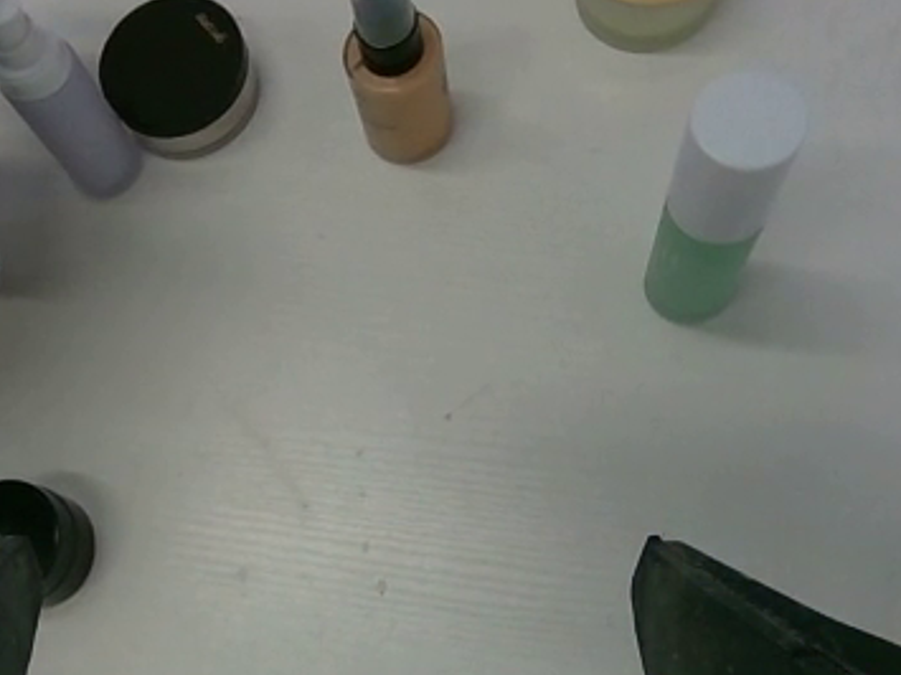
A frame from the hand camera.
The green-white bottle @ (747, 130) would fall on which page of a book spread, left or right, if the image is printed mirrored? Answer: left
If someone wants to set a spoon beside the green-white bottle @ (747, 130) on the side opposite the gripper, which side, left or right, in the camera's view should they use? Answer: right
